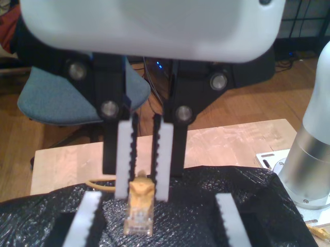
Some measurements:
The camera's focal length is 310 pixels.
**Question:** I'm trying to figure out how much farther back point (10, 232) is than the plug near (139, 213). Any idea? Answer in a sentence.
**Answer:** My estimate is 331 mm.

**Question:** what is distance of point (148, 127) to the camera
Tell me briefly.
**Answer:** Approximately 1873 mm.

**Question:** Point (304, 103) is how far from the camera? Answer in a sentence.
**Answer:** That's 2139 mm.

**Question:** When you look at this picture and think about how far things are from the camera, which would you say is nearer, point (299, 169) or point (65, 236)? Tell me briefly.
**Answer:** Going with point (65, 236).

